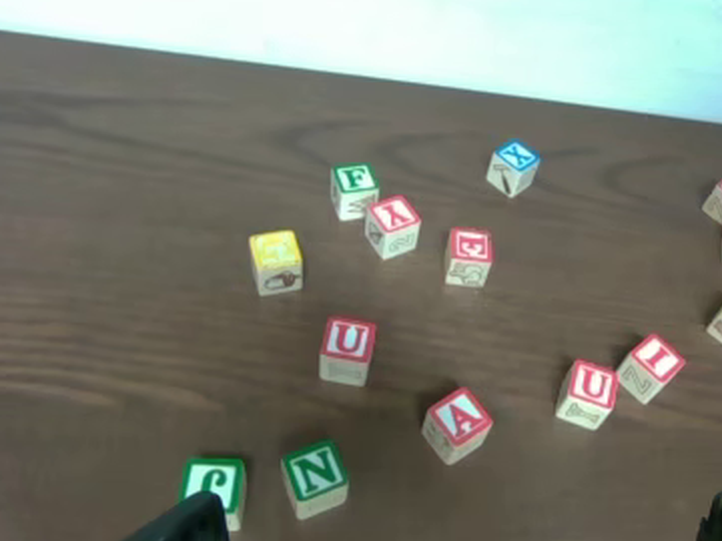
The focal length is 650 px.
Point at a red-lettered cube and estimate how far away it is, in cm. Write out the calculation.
Position in the image: (458, 419)
Edges: (431, 446), (479, 407)
Size in pixels = sqrt((479 - 431)**2 + (446 - 407)**2) = 62 px
True size ~ 3.9 cm
Distance = focal length * true size / size in pixels = 650 * 3.9 / 62 = 40.9 cm
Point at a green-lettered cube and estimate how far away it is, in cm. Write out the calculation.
Position in the image: (355, 187)
Edges: (355, 165), (355, 219)
Size in pixels = 219 - 165 = 54 px
True size ~ 4.1 cm
Distance = focal length * true size / size in pixels = 650 * 4.1 / 54 = 49.4 cm
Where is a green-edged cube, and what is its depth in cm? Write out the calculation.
Position in the image: (315, 471)
Edges: (304, 450), (327, 507)
Size in pixels = sqrt((327 - 304)**2 + (507 - 450)**2) = 61 px
True size ~ 3.4 cm
Distance = focal length * true size / size in pixels = 650 * 3.4 / 61 = 36.2 cm
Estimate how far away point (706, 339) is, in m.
0.503
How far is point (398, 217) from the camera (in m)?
0.479
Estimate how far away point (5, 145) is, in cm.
49.3
